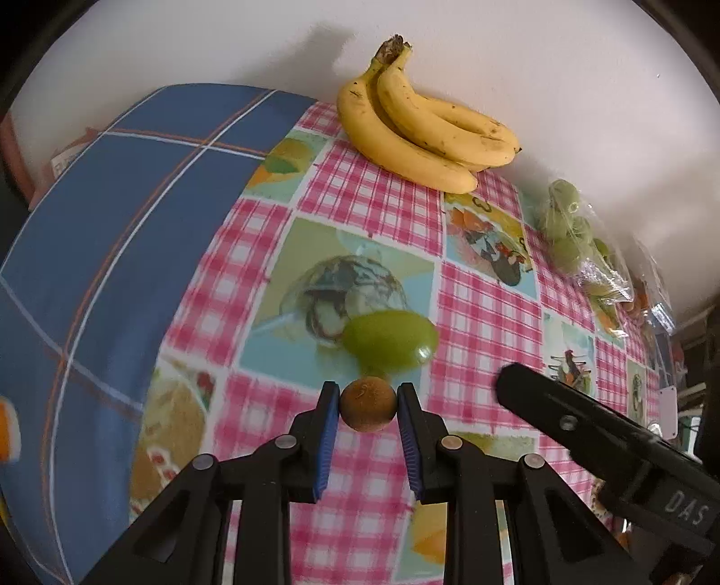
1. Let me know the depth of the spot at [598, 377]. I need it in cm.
about 24.4 centimeters
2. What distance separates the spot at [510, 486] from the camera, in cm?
about 6.2 centimeters
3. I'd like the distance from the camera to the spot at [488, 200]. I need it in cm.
about 28.5 centimeters
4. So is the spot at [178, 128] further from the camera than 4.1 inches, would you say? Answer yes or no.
yes
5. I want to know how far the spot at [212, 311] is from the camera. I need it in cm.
about 15.3 centimeters
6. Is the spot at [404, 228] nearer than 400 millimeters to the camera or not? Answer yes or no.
yes
